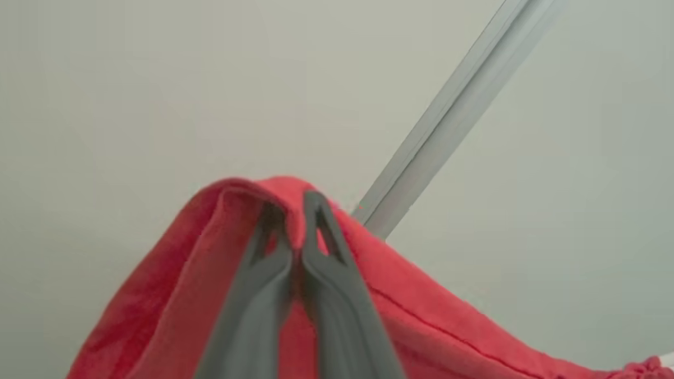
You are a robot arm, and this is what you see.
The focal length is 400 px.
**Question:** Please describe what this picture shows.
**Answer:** A grey two-fingered gripper is positioned at a raised fold of red fabric, with pale surfaces and a diagonal grey strip visible behind it.

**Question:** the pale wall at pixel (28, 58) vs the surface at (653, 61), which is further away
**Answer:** the surface at (653, 61)

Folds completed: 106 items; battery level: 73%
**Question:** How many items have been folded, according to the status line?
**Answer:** 106 items

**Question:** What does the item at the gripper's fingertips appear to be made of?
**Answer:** Soft fabric

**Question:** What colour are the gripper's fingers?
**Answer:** Grey

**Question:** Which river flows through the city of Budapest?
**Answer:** The Danube flows through Budapest.

